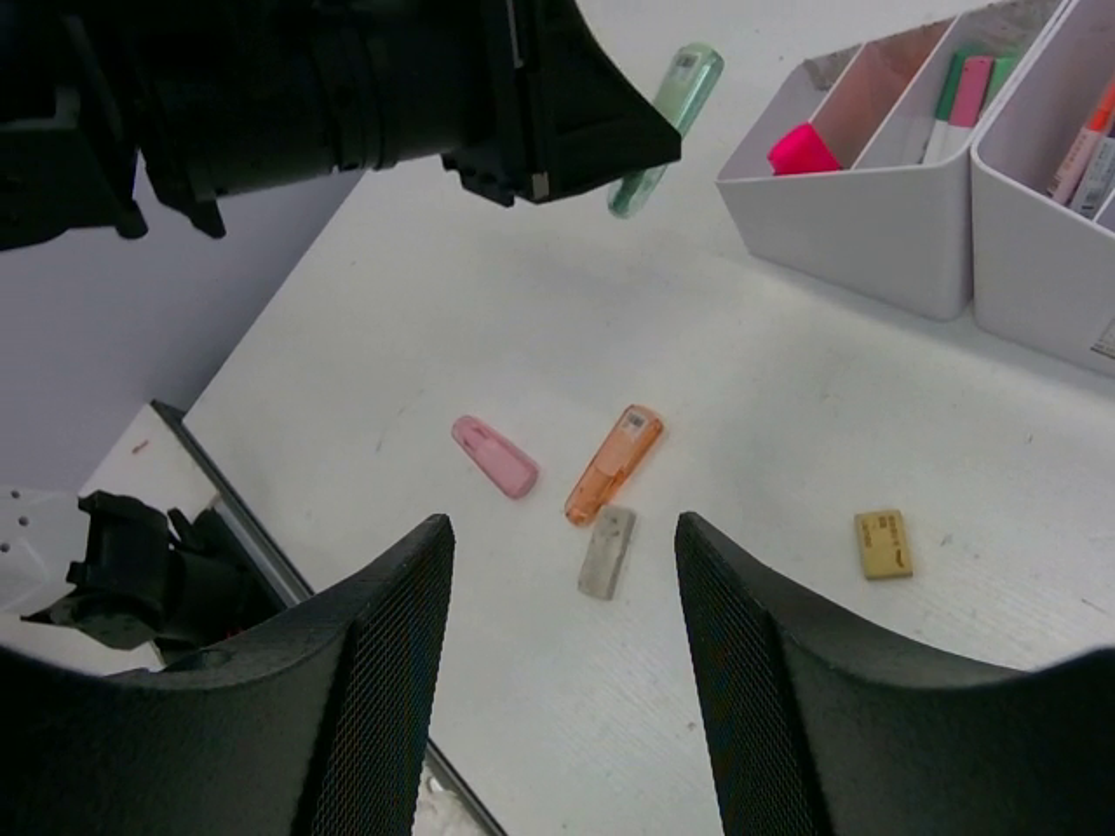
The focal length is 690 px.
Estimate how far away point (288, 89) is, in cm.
21.6
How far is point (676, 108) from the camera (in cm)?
32.0
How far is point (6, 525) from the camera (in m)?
0.386
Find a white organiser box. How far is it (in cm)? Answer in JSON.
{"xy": [1042, 260], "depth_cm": 28.7}
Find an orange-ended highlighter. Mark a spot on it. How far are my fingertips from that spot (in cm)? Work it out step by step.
Where the fingertips would meet: at (564, 511), depth ≈ 14.9 cm
Orange-ended highlighter: at (636, 431), depth ≈ 42.8 cm
Forward = object depth − fingertip depth = 42.8 − 14.9 = 27.9 cm
Right of the fingertips ≈ 4.2 cm
Down from the fingertips ≈ -1.6 cm
Distance = √(forward² + right² + down²) = √(27.9² + 4.2² + (-1.6)²) = 28.3 cm
